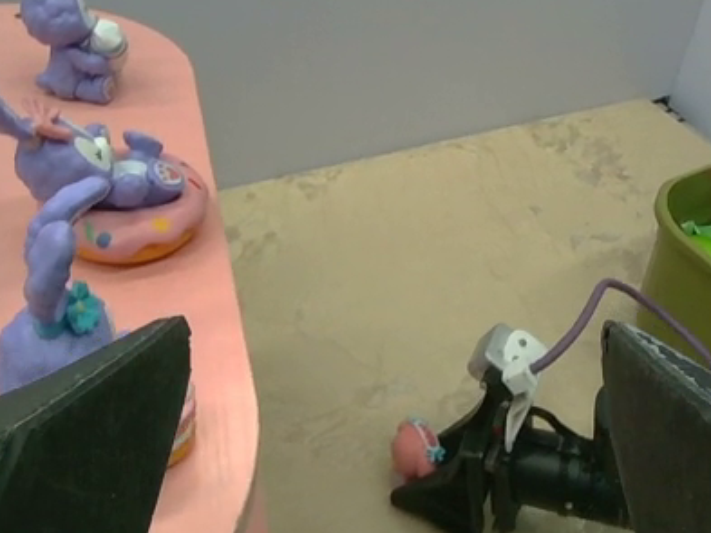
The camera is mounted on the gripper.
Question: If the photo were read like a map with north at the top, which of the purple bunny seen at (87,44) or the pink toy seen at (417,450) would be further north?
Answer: The purple bunny.

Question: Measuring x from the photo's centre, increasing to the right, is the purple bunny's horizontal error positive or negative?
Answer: Negative.

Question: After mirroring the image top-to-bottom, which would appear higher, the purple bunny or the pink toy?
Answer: The pink toy.

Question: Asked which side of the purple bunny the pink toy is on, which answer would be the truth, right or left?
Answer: Right.

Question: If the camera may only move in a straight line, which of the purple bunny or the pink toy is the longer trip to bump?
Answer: The pink toy.

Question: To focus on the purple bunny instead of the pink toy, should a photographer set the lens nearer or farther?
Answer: Nearer.

